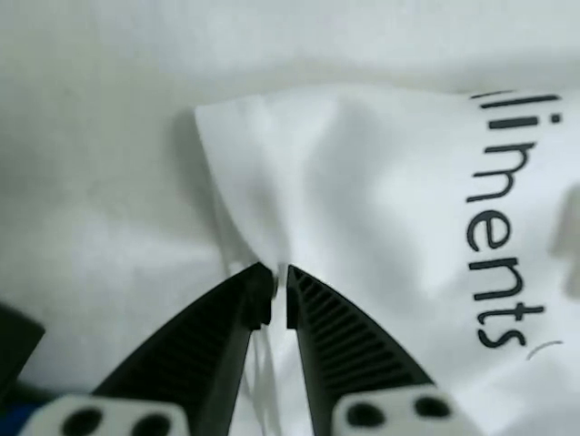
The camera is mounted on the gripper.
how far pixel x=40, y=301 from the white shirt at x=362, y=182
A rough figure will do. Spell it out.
Twelve centimetres
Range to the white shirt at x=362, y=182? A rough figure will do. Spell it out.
Thirteen centimetres
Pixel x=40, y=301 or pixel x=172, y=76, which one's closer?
Pixel x=172, y=76
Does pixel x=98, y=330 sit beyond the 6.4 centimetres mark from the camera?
Yes
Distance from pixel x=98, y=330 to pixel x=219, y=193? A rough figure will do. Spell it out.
Seven centimetres
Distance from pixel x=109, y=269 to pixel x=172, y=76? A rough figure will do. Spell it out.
Seven centimetres
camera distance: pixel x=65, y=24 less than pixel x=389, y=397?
No
